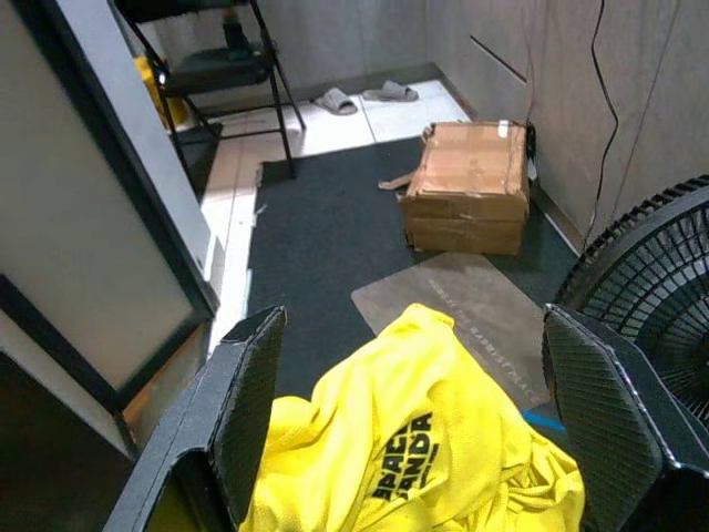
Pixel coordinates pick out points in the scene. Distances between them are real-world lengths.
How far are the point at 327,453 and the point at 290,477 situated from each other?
0.029 meters

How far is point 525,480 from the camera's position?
1.099 ft

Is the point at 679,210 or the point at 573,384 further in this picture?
the point at 679,210

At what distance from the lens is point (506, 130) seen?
1.267 meters

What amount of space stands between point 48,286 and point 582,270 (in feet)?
2.827

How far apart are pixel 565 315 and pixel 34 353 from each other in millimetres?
920

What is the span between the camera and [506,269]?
1.187m

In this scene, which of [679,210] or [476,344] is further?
[476,344]

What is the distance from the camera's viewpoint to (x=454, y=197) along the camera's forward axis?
3.696 ft

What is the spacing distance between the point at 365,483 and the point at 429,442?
2.22 inches

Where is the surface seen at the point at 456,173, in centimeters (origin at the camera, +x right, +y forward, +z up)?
(25.9, 118.4, 24.4)

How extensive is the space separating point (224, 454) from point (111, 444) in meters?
0.311

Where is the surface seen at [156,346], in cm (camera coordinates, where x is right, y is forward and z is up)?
(-47.3, 106.7, -18.7)

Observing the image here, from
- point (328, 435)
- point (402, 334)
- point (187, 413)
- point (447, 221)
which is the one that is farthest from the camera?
point (447, 221)

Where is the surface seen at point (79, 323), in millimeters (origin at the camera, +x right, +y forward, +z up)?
(-539, 875, -109)

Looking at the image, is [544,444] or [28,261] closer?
[544,444]

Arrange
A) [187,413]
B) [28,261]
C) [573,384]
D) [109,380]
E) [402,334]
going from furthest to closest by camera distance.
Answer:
[109,380] → [28,261] → [402,334] → [573,384] → [187,413]

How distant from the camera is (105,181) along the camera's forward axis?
2.889 ft

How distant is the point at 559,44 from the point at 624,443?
3.954 feet

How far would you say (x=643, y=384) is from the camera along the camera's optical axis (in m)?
0.077

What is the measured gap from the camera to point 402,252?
1297 millimetres

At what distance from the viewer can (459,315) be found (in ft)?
3.595

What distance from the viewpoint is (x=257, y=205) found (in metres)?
1.584
